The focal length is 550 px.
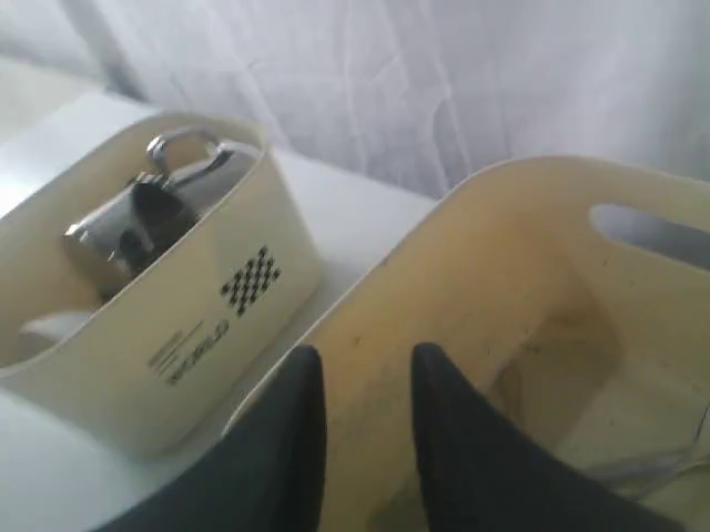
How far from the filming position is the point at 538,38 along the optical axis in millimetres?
393

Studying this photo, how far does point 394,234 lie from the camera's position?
19.51 inches

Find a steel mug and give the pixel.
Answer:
[156, 210]

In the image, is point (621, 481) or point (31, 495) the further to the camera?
point (31, 495)

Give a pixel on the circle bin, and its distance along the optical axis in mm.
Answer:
(168, 321), 345 mm

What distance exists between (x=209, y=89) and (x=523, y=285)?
1.782ft

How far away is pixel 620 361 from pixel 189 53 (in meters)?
0.614

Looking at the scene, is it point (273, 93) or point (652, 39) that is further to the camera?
point (273, 93)

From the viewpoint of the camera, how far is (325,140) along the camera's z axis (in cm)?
65.2

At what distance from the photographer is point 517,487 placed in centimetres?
6.8

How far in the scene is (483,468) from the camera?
0.072m

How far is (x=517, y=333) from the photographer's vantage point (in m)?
0.380

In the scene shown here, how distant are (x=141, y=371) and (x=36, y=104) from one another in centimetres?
72.6

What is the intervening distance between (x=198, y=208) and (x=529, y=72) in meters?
0.268

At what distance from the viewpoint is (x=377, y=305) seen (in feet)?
0.914

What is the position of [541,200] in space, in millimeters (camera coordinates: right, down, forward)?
(106, -24, 308)

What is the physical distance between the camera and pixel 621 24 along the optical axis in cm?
34.9

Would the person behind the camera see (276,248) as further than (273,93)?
No

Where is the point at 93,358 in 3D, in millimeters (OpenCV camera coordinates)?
(-146, 66, 311)

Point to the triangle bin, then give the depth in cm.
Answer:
(533,254), 34.3 cm
